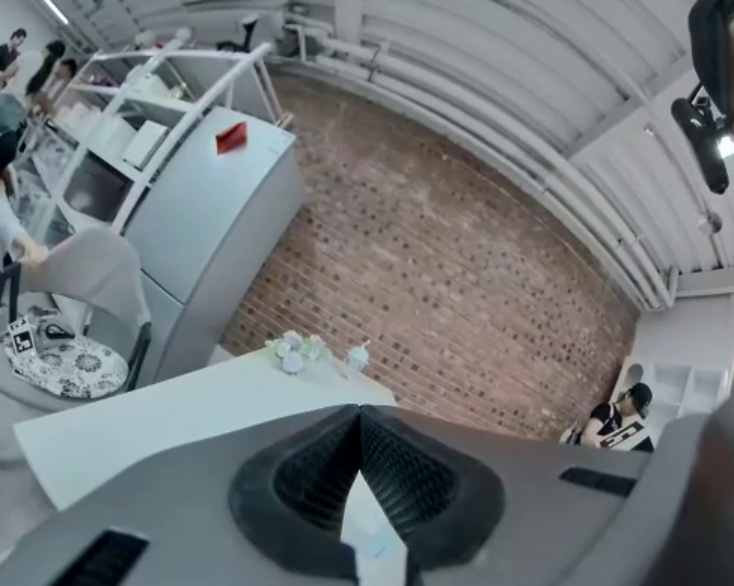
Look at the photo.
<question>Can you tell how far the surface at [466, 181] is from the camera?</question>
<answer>154 centimeters.</answer>
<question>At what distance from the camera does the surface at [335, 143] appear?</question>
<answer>148 centimeters.</answer>
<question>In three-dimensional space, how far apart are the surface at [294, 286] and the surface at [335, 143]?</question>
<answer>108 centimeters.</answer>
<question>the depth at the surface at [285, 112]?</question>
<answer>147 centimeters.</answer>
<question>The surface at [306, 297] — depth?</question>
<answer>139 centimeters.</answer>
